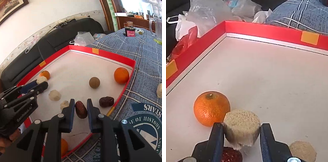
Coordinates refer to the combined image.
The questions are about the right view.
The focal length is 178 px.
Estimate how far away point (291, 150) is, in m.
0.115
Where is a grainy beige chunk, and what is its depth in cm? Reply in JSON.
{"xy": [241, 128], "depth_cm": 10.9}
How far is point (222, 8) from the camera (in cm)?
68.1
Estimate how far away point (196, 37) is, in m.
0.626
